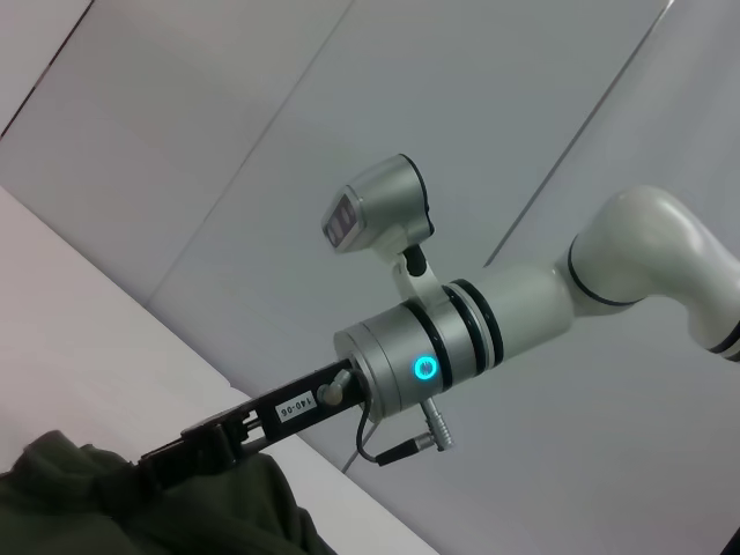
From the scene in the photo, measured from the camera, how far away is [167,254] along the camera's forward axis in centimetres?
102.1

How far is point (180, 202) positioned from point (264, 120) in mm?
170

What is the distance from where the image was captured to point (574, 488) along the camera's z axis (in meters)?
0.824

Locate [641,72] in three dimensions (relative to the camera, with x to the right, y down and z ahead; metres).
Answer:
(0.341, -0.258, 0.870)

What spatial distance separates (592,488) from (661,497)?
7.4cm

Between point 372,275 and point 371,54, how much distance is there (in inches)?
12.12

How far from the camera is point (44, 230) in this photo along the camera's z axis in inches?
41.07

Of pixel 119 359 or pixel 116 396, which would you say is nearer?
pixel 116 396

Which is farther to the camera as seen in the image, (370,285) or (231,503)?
(370,285)

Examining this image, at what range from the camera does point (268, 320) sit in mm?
960

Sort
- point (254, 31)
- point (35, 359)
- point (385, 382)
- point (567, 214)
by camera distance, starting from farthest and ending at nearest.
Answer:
point (254, 31), point (567, 214), point (35, 359), point (385, 382)

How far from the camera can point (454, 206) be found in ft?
2.987

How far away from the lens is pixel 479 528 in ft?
2.769

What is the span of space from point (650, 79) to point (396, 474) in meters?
0.577

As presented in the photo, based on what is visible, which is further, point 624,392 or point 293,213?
point 293,213

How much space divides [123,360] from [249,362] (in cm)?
22.7

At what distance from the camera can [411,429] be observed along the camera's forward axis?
88.0 cm

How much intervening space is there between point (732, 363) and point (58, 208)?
94.4cm

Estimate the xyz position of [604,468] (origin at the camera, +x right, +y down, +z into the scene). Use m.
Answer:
(0.279, 0.215, 0.819)

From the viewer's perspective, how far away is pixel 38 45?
1071 mm

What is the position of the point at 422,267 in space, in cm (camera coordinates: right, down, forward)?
(3.9, -1.0, 45.2)

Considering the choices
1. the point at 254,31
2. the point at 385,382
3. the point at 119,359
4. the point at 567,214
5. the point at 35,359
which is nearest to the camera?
the point at 385,382

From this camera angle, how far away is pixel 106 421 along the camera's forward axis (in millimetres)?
590
